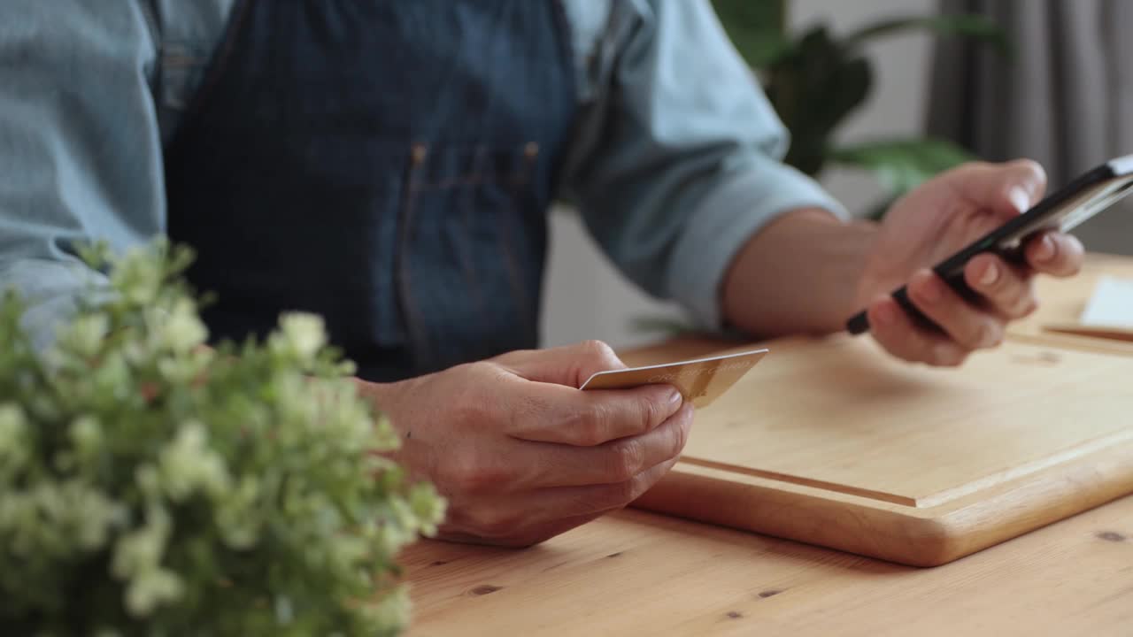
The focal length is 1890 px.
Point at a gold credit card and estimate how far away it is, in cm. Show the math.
Position in the image: (683, 376)
Endpoints: (581, 387), (765, 354)
Apparent size = √((765 − 581)² + (387 − 354)²) = 187 px
Real size ≈ 7.5 cm
Depth = focal length × real size / apparent size = 1890 × 7.5 / 187 = 75.8 cm
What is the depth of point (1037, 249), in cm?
97.3
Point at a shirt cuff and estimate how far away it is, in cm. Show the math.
Position in the image: (735, 230)
Endpoints: (673, 296), (791, 166)
Apparent size = √((791 − 673)² + (296 − 166)²) = 176 px
Real size ≈ 10.7 cm
Depth = focal length × real size / apparent size = 1890 × 10.7 / 176 = 114.9 cm
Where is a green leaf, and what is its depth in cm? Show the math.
Position in the image: (937, 26)
Endpoints: (846, 35), (1005, 33)
Apparent size = √((1005 − 846)² + (35 − 33)²) = 159 px
Real size ≈ 15.6 cm
Depth = focal length × real size / apparent size = 1890 × 15.6 / 159 = 185.4 cm
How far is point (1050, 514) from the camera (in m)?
0.806
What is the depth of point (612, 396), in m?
0.750
